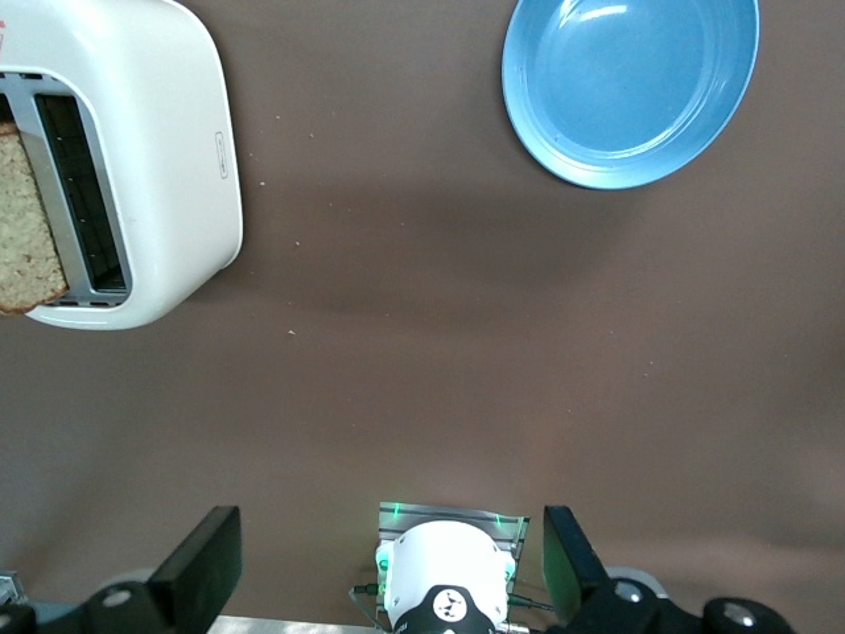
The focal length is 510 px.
remaining end effector advance to the blue plate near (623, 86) - 28.7cm
planar gripper move to the brown wholegrain bread slice - 24.7cm left, 7.5cm up
left-right and up-down from the gripper's centerline to the toaster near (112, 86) - 17.6cm left, 18.9cm up
the brown wholegrain bread slice along-axis distance ahead of gripper - 17.3cm
hand lateral shift for the blue plate - 17.6cm right
